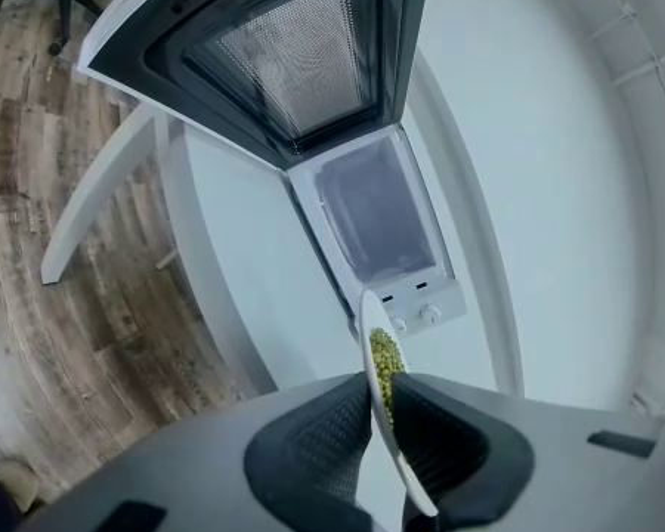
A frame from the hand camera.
Q: is the point at (262,86) more distant from the lens than the point at (254,169)
A: no
Q: is the point at (517,151) more distant from the lens than the point at (433,105)
A: no
Q: is the point at (509,268) more distant from the lens than the point at (269,200)
A: yes
Q: How far is the point at (345,296) from me, looking through this camera? (in cm) A rough figure will do. Use a full sentence.
A: The depth at the point at (345,296) is 49 cm.
